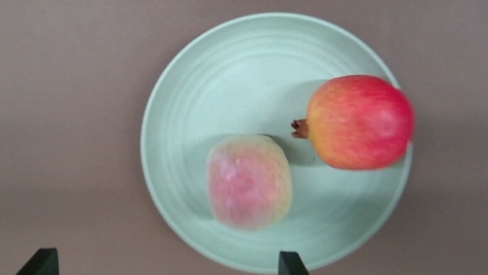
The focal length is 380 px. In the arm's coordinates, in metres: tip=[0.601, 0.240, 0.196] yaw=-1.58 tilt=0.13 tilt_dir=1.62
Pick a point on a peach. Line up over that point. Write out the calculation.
Peach: pixel (248, 181)
Where the gripper would land: (209, 161)
Gap right in the picture ≈ 0.036 m
Gap up in the picture ≈ -0.001 m
Picture right, in the arm's axes = (cos(yaw), sin(yaw)) = (cos(-1.58), sin(-1.58)) = (-0.009, -1.000)
Picture up, in the arm's axes = (-sin(yaw), cos(yaw)) = (1.000, -0.009)
Move = gap right · picture right + gap up · picture up = 0.036 · (-0.009, -1.000) + (-0.001) · (1.000, -0.009) = (-0.001, -0.036) m
New position = tip + move = (0.601, 0.240) + (-0.001, -0.036) = (0.600, 0.204) m
Distance to move = √((-0.001)² + (-0.036)²) = 0.036 m
Lined up before moving (within 0.02 m)? 0.036 ≥ 0.02, so no
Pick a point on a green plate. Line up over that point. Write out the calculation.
Green plate: pixel (213, 91)
Where the gripper would land: (209, 161)
Gap right in the picture ≈ 0.005 m
Gap up in the picture ≈ 0.065 m
Picture right, in the arm's axes = (cos(yaw), sin(yaw)) = (cos(-1.58), sin(-1.58)) = (-0.009, -1.000)
Picture up, in the arm's axes = (-sin(yaw), cos(yaw)) = (1.000, -0.009)
Move = gap right · picture right + gap up · picture up = 0.005 · (-0.009, -1.000) + 0.065 · (1.000, -0.009) = (0.065, -0.006) m
New position = tip + move = (0.601, 0.240) + (0.065, -0.006) = (0.666, 0.234) m
Distance to move = √(0.065² + (-0.006)²) = 0.065 m
Lined up before moving (within 0.02 m)? 0.065 ≥ 0.02, so no
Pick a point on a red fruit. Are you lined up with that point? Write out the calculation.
Red fruit: pixel (359, 122)
Where the gripper would land: (209, 161)
Gap right in the picture ≈ 0.116 m
Gap up in the picture ≈ 0.044 m
Picture right, in the arm's axes = (cos(yaw), sin(yaw)) = (cos(-1.58), sin(-1.58)) = (-0.009, -1.000)
Picture up, in the arm's axes = (-sin(yaw), cos(yaw)) = (1.000, -0.009)
Move = gap right · picture right + gap up · picture up = 0.116 · (-0.009, -1.000) + 0.044 · (1.000, -0.009) = (0.043, -0.116) m
New position = tip + move = (0.601, 0.240) + (0.043, -0.116) = (0.644, 0.124) m
Distance to move = √(0.043² + (-0.116)²) = 0.124 m
Lined up (within 0.02 m)? 0.124 ≥ 0.02, so no
